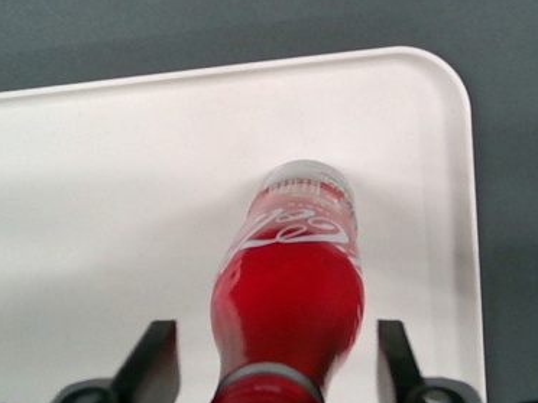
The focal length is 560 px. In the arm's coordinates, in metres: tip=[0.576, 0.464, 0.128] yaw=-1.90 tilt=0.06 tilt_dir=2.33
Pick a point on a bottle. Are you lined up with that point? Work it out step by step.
Bottle: pixel (287, 298)
Where the gripper would land: (269, 346)
Gap right in the image ≈ 0.005 m
Gap up in the image ≈ 0.011 m
Image right, in the arm's axes = (cos(yaw), sin(yaw)) = (cos(-1.90), sin(-1.90)) = (-0.323, -0.946)
Image up, in the arm's axes = (-sin(yaw), cos(yaw)) = (0.946, -0.323)
Move = gap right · image right + gap up · image up = 0.005 · (-0.323, -0.946) + 0.011 · (0.946, -0.323) = (0.009, -0.008) m
Target = tip + move = (0.576, 0.464) + (0.009, -0.008) = (0.585, 0.456) m
Length of the move = √(0.009² + (-0.008)²) = 0.012 m
Lined up (within 0.02 m)? 0.012 < 0.02, so yes
